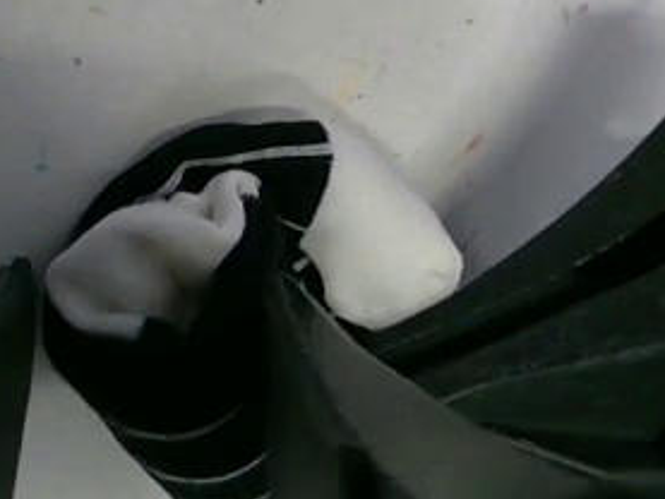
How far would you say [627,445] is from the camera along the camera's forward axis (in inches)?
7.36

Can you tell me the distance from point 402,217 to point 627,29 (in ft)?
0.302

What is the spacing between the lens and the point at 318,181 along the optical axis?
160 millimetres

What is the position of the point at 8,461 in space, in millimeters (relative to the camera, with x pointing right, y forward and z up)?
(-42, 120, -28)

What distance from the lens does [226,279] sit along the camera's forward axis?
14.6 centimetres

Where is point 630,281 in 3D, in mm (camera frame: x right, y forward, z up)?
(52, 177, -5)

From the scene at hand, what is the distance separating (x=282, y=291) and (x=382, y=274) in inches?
2.21

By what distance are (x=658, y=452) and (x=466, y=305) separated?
0.141ft

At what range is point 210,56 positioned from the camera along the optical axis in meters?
0.156

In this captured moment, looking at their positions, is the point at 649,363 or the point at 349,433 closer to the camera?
the point at 349,433

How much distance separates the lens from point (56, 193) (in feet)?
0.479

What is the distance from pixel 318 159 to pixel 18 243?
54 mm

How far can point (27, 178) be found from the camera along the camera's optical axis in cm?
14.1

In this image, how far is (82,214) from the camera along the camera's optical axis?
151 mm

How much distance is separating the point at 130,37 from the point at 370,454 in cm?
8.7

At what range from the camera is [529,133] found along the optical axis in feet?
0.765

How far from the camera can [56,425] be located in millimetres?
168

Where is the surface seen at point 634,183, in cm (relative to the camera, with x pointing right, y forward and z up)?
(5.7, 18.9, 1.3)

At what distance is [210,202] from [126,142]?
0.018 meters
